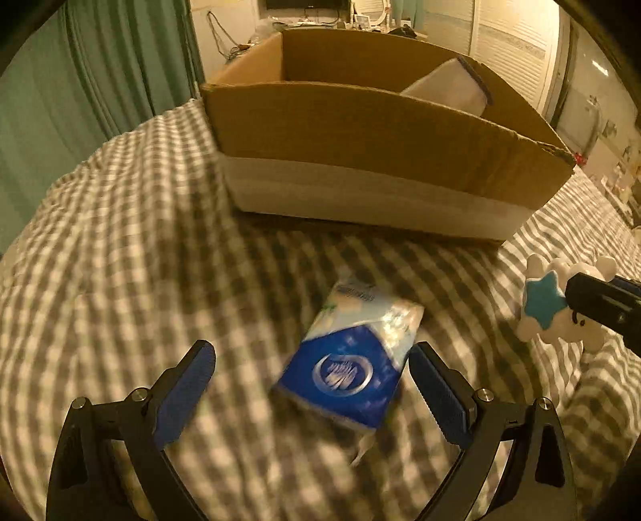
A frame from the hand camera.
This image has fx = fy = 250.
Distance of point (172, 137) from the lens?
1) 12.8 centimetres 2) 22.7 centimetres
2
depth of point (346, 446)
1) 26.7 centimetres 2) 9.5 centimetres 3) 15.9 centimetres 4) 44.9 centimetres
2
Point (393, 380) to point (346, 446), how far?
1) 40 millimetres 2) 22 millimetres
1
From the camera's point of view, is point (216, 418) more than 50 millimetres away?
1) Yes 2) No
1
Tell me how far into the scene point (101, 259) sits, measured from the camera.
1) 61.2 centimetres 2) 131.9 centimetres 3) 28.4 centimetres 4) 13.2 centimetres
4
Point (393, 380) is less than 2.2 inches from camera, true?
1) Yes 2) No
2
